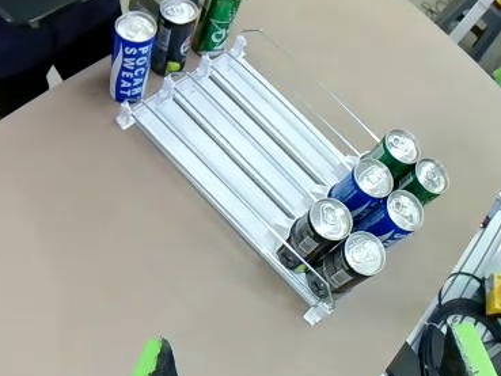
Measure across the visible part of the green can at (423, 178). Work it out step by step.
Real size ≈ 4.7 cm
Edges: (413, 169), (440, 194)
Apparent size = √((440 - 413)² + (194 - 169)²) = 37 px
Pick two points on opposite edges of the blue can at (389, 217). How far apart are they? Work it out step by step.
Real size ≈ 4.6 cm
Edges: (380, 207), (406, 236)
Apparent size = √((406 - 380)² + (236 - 207)²) = 39 px
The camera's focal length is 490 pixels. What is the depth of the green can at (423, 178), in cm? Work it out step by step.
Depth = focal length · real size / apparent size = 490 · 4.7 / 37 = 62.2 cm
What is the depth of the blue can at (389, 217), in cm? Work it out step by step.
Depth = focal length · real size / apparent size = 490 · 4.6 / 39 = 57.8 cm
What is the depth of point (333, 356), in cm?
61.2
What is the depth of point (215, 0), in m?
0.636
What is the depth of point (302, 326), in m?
0.616
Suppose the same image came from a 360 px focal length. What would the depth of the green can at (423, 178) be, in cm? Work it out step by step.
Depth = focal length · real size / apparent size = 360 · 4.7 / 37 = 45.7 cm
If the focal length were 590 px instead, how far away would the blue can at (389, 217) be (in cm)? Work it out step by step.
Depth = focal length · real size / apparent size = 590 · 4.6 / 39 = 69.6 cm
